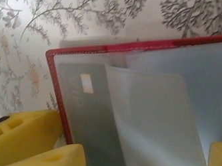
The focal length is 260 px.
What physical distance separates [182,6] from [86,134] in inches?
3.85

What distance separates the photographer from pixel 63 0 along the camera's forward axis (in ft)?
0.524

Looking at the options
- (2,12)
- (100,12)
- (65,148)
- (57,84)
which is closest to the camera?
(65,148)

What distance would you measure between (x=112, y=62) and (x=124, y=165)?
0.055 meters

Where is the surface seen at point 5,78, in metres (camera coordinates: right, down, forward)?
(-0.104, -0.006, 0.275)

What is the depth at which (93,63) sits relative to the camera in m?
0.135

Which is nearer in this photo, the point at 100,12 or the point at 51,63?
the point at 100,12

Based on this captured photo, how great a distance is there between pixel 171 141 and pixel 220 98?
0.095 ft

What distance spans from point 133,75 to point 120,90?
0.042 feet

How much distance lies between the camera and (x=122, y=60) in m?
0.115

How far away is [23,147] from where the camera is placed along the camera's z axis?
185 mm

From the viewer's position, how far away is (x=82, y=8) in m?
0.147

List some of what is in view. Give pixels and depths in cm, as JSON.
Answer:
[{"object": "loose translucent sleeve page", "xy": [155, 136], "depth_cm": 11.0}]

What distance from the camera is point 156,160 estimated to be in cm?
11.4

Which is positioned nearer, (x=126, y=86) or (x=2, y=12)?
(x=126, y=86)

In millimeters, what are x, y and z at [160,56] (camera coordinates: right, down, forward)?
(19, -10, 100)

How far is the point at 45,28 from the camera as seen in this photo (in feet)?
0.609

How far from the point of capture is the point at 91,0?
0.458ft
